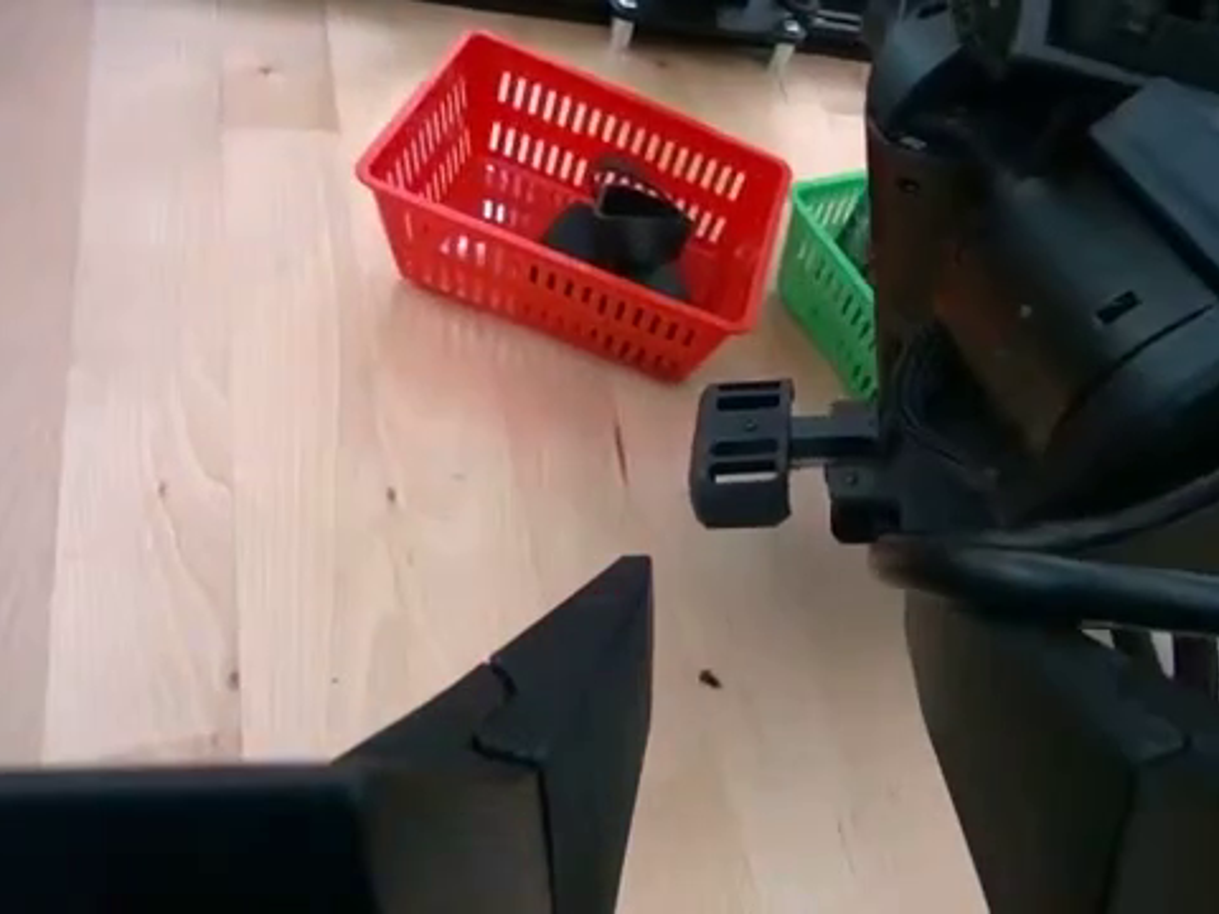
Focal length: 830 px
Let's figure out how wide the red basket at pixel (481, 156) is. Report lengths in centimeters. 16.1 centimetres
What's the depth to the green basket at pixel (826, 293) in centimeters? 38.0 centimetres
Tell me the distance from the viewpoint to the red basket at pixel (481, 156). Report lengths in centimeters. 38.7 centimetres
